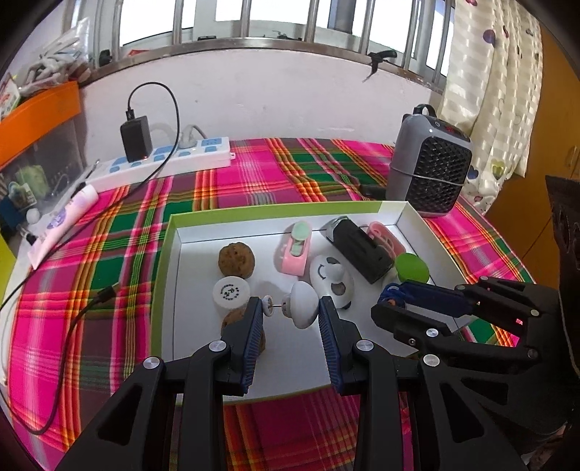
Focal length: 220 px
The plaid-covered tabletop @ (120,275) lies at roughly 16 cm from the camera.
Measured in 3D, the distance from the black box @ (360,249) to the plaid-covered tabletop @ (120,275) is 22 cm.
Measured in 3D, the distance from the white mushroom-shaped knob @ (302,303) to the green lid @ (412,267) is 11 cm.
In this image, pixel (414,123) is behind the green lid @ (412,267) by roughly 3 cm.
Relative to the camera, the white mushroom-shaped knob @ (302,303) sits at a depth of 11 cm.
